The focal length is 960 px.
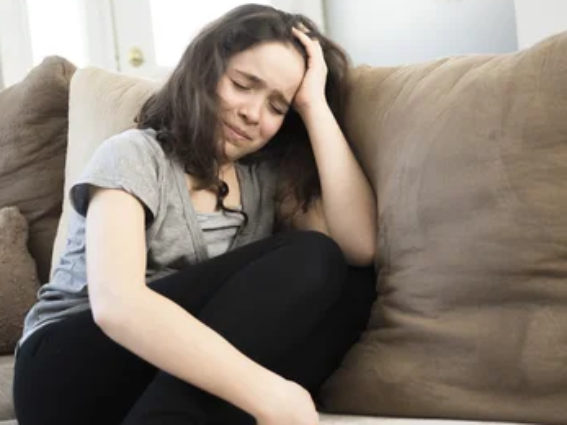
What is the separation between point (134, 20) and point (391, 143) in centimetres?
238

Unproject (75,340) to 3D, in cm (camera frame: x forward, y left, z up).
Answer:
(120, 26, -16)

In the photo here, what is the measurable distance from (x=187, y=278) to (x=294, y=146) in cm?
33

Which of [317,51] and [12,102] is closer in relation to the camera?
[317,51]

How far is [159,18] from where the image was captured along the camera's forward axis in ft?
11.5

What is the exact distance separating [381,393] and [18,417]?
47cm

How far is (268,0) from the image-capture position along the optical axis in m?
3.88

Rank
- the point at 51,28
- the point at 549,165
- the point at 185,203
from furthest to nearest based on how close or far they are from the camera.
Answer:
1. the point at 51,28
2. the point at 185,203
3. the point at 549,165

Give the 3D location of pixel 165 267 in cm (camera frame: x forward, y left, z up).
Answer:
(131, 16, -8)

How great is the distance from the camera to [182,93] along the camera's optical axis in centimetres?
136

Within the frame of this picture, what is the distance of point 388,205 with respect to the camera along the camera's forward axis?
123 cm

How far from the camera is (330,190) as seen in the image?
1.32m

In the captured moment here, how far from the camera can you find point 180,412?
1064 millimetres

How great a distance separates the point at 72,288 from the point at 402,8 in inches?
110

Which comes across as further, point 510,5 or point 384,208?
point 510,5

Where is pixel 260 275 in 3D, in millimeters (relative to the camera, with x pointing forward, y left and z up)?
(1155, 28, -76)

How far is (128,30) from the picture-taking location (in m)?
3.46

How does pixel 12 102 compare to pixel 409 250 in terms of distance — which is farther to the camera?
pixel 12 102

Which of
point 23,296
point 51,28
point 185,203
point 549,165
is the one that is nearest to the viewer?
point 549,165

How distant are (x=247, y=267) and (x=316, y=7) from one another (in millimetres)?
2990

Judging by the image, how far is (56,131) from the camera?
186 centimetres

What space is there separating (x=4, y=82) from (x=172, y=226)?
190 centimetres

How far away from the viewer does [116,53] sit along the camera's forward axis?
3.44m
